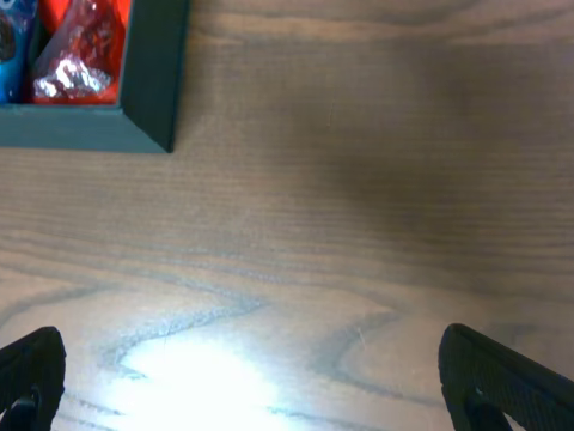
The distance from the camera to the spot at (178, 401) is 24.1 centimetres.
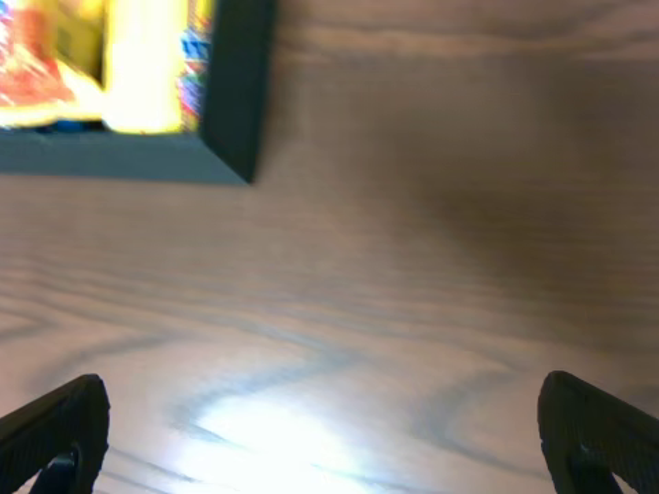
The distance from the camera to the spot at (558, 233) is 24.7 centimetres.
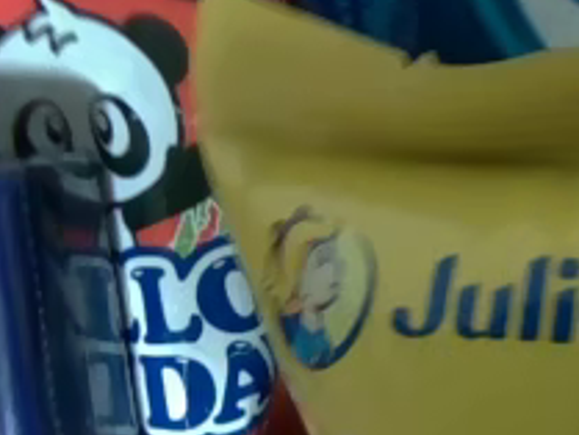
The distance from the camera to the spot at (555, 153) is 8.2 centimetres.
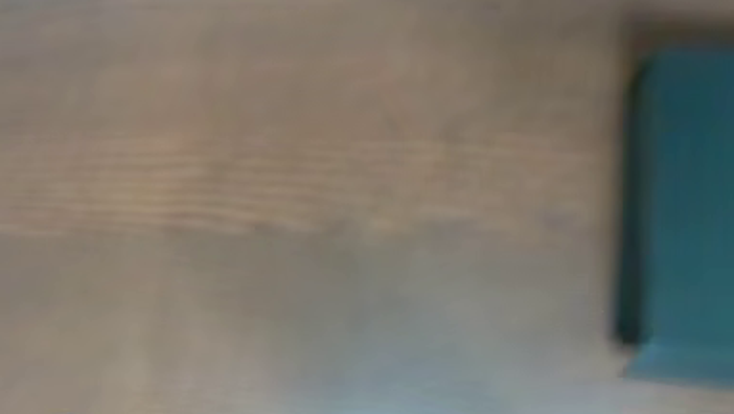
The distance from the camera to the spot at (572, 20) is 47.4 centimetres.
